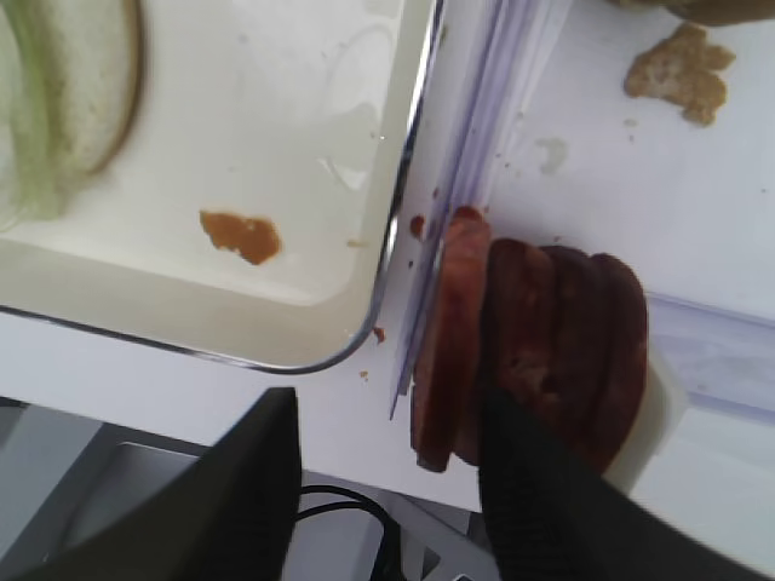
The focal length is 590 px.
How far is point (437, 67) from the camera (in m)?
0.161
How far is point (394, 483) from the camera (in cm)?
22.4
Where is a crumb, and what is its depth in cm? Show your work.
Position in the image: (673, 72)
Edge pixels: (644, 53), (725, 87)
Span in pixels = sqrt((725 - 644)^2 + (87 - 53)^2) = 88 px
Physical span: about 2.3 cm
Depth = focal length * physical span / span in pixels = 590 * 2.3 / 88 = 15.4 cm
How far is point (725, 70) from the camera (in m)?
0.154
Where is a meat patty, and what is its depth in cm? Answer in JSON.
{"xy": [448, 362], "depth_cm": 11.9}
